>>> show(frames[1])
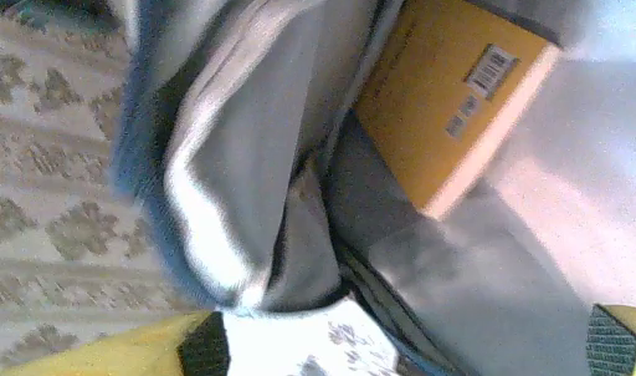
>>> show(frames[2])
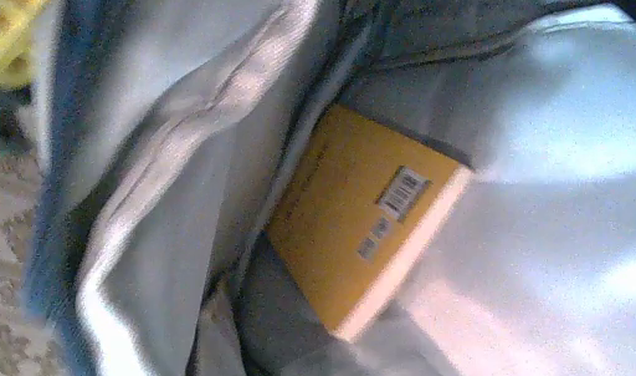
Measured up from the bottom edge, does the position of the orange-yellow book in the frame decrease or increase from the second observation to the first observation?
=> increase
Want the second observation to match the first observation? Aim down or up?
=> down
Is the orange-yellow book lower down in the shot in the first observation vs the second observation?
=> no
